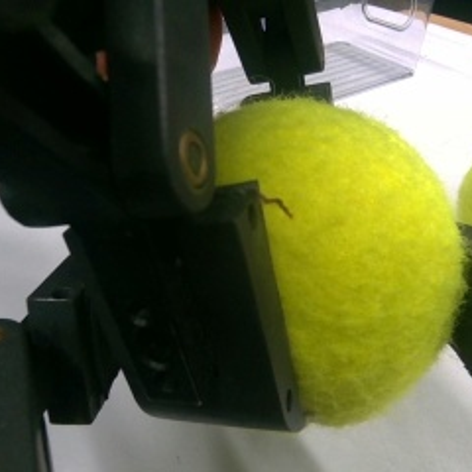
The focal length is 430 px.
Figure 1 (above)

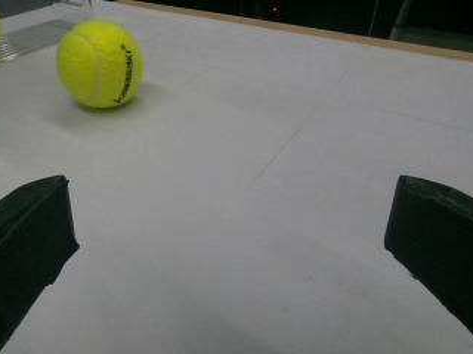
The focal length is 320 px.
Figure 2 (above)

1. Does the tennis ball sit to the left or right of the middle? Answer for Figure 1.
right
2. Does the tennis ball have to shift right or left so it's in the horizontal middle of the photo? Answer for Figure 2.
right
